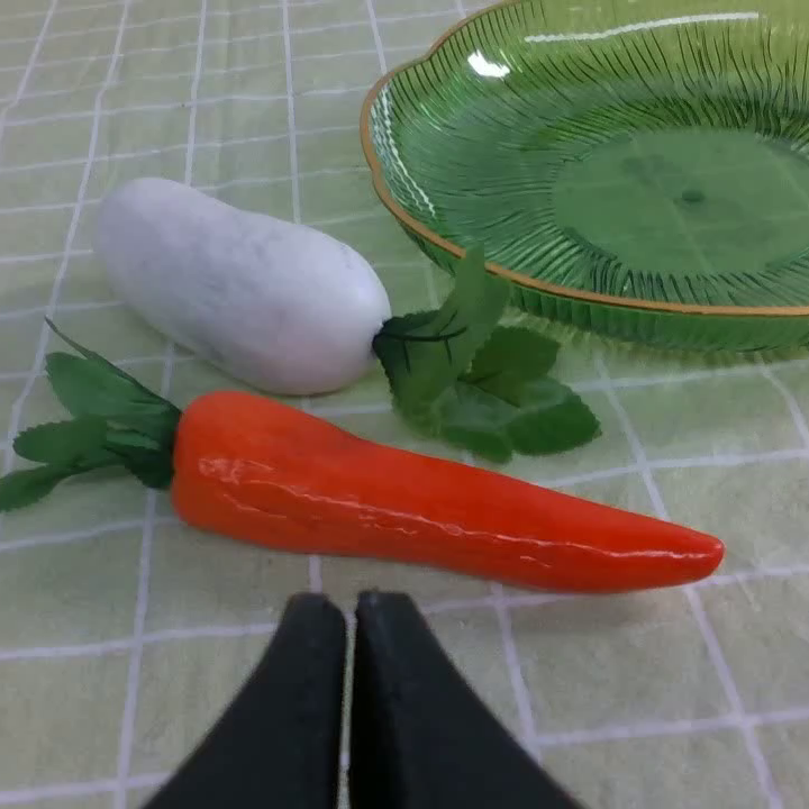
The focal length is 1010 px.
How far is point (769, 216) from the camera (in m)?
0.377
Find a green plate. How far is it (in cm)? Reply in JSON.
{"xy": [734, 172], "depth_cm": 40.2}
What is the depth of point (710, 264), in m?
0.360
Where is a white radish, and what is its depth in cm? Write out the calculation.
Pixel: (264, 296)
Edge pixels: (211, 362), (262, 213)
Size in the image = sqrt((262 - 211)**2 + (362 - 213)**2) = 157 px
Actual size ~ 5.0 cm
Distance from the camera = focal length * actual size / size in the image = 1010 * 5.0 / 157 = 32.2 cm
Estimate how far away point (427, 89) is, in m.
0.413
